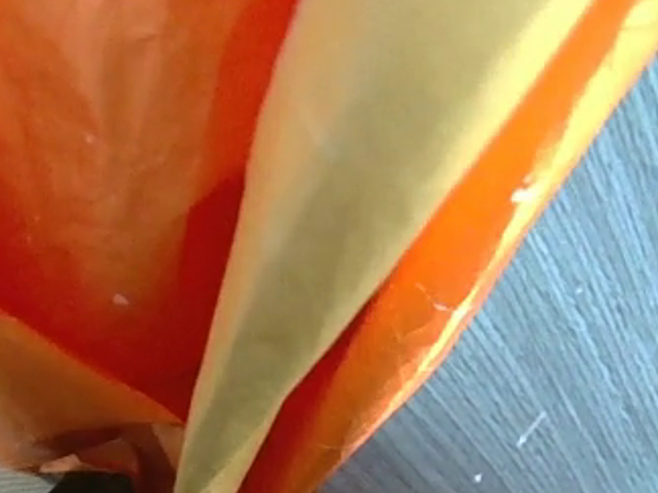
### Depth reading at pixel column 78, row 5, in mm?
104 mm

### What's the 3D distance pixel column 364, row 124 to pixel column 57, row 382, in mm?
48 mm

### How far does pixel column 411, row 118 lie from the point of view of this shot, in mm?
82 mm

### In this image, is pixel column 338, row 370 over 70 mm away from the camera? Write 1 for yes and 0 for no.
1

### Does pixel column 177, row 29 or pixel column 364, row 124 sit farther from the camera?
pixel column 177, row 29

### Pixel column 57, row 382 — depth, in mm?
100 mm

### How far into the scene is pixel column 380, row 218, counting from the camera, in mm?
85 mm

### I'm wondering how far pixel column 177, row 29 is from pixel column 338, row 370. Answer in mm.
46 mm

